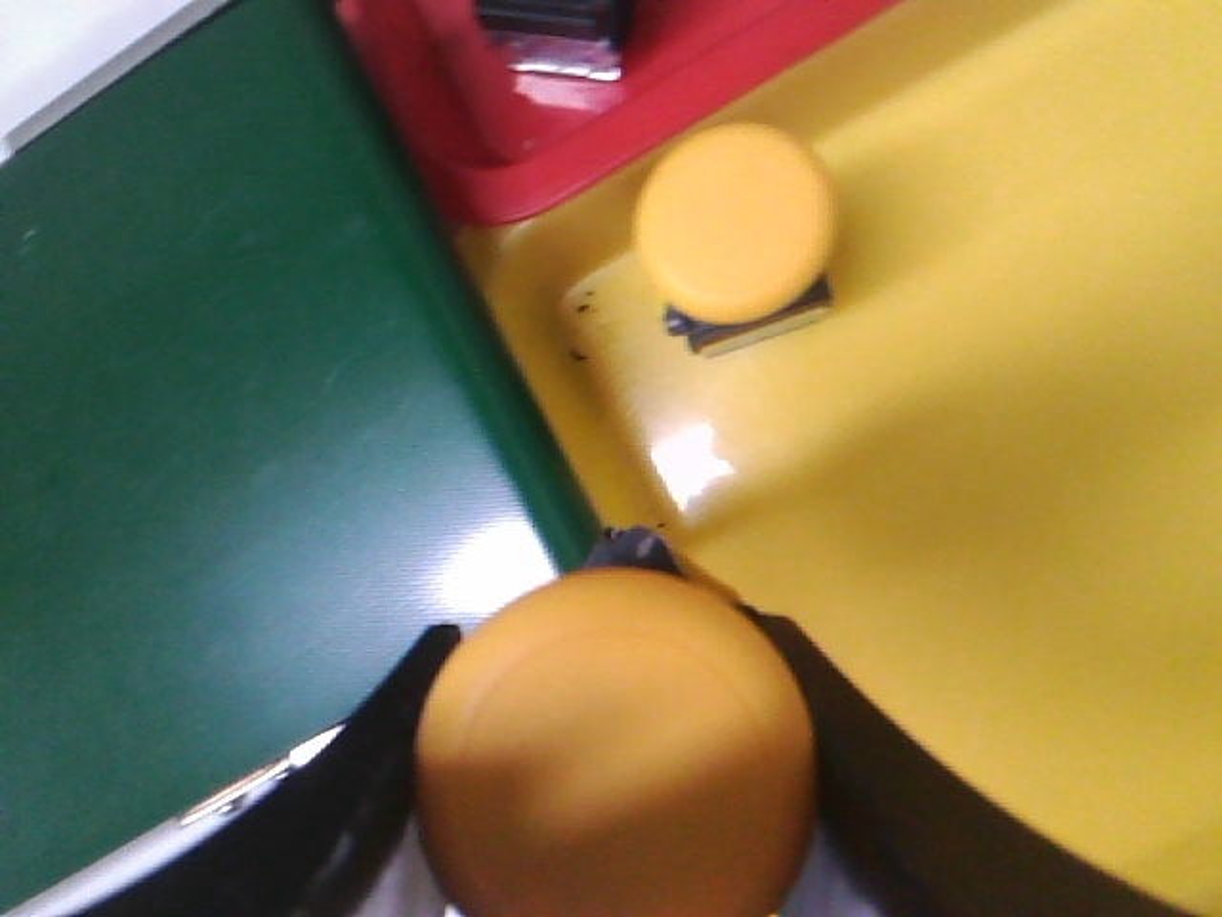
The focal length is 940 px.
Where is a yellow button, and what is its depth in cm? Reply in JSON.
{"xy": [736, 209], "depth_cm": 18.2}
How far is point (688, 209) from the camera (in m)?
0.184
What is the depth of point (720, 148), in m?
0.183
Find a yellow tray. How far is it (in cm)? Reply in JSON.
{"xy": [961, 472], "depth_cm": 24.6}
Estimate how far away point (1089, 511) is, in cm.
24.0
